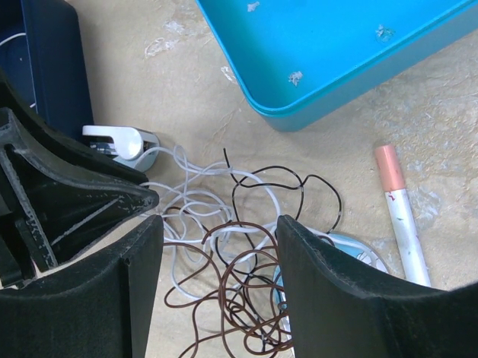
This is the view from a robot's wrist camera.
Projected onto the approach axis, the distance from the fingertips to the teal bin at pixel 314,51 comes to 14.4 centimetres.
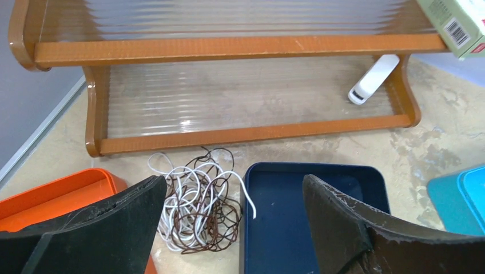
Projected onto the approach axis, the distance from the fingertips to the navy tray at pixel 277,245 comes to 3.5 centimetres.
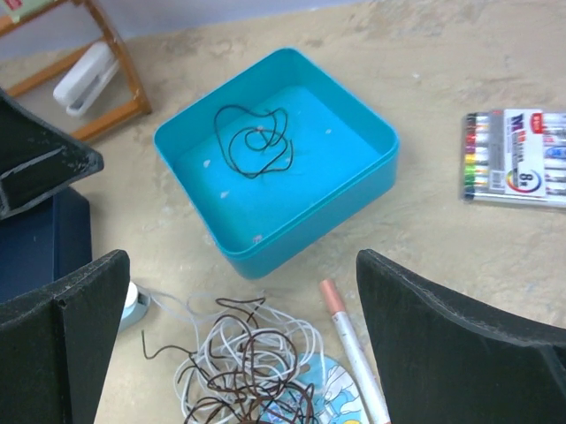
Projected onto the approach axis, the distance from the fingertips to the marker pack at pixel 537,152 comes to 17.0 centimetres.
